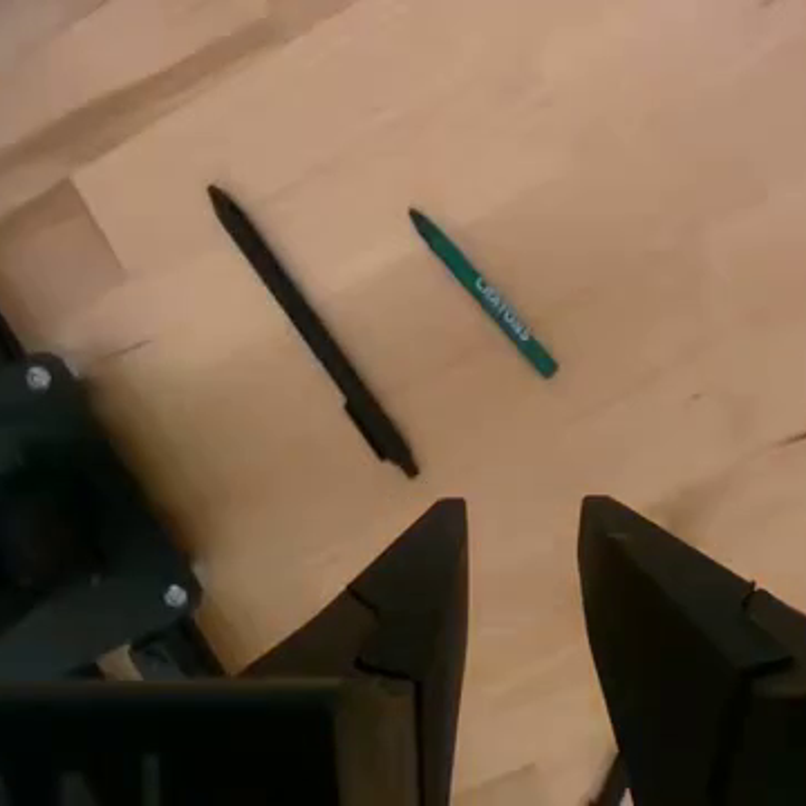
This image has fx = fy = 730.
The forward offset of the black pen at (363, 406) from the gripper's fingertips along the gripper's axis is 19.8cm.
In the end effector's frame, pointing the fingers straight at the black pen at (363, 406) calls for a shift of 4.9cm to the left and 4.9cm down.
